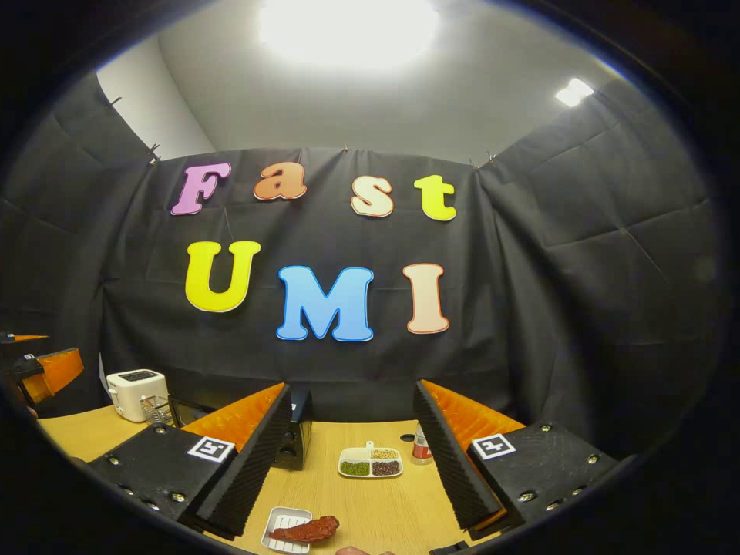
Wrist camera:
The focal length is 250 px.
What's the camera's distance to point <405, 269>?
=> Approx. 888 mm
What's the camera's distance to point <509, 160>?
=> Approx. 886 mm
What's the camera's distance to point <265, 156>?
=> Approx. 945 mm
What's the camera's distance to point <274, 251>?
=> Approx. 843 mm
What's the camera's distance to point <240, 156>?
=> Approx. 924 mm
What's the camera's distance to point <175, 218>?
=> Approx. 806 mm
